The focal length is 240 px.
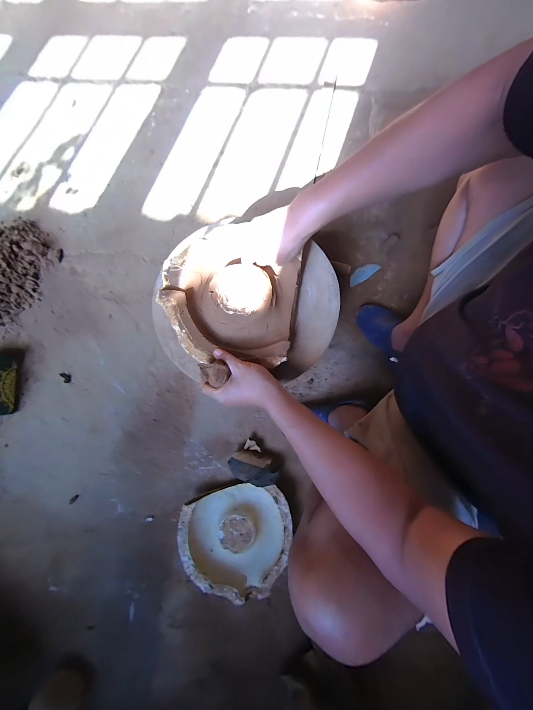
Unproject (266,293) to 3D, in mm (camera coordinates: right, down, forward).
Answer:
(0, -114, 440)

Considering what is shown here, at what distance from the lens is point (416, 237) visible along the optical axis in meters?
0.781

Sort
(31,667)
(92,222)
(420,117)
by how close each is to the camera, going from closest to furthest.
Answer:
1. (420,117)
2. (31,667)
3. (92,222)

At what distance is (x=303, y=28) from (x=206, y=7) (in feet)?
1.596

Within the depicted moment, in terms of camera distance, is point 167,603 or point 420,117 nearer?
point 420,117

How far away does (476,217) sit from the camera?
0.422 metres

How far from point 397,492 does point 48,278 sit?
1172mm

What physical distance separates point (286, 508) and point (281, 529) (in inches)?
2.17

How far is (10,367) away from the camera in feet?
2.454

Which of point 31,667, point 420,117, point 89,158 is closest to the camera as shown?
point 420,117

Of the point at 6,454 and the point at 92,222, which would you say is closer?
the point at 6,454

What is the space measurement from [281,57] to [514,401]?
1568mm

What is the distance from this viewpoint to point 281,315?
461 mm

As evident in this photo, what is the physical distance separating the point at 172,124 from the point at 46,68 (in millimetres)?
630

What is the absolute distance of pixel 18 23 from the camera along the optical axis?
1128 millimetres

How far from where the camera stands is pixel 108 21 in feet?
3.755

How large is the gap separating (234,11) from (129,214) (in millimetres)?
1121

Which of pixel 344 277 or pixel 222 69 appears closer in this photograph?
pixel 344 277

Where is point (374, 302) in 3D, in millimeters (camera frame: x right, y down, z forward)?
(371, -180, 814)

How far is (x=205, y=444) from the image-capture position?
2.373ft

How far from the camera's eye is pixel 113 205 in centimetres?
89.5

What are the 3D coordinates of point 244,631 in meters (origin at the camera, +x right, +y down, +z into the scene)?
(-0.058, 0.730, 0.626)

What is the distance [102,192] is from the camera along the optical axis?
3.064 ft
